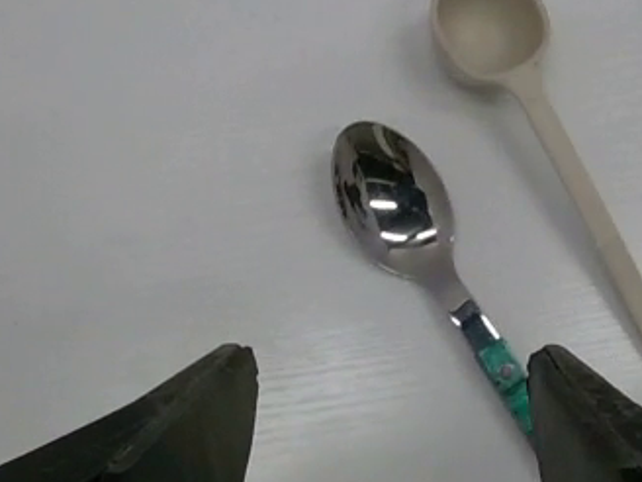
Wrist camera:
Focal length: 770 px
If the silver spoon located at (388,189) stays put and the marbled teal handle located at (498,361) is nudged so they touch, which way is the marbled teal handle located at (498,361) nudged, right or left, as the camera sees it?
(A) left
(B) right
Answer:
A
Sweeping upward from the bottom border of the picture, would the marbled teal handle located at (498,361) be reached after the silver spoon located at (388,189)?
(A) no
(B) yes
Answer:
A
Scanning the photo from the right edge inward, does the marbled teal handle located at (498,361) show up later than the silver spoon located at (388,189)?
(A) yes
(B) no
Answer:
B
With a dark bar growing down from the image's top, would the silver spoon located at (388,189) stay uncovered longer than the marbled teal handle located at (498,361)?
(A) yes
(B) no
Answer:
B
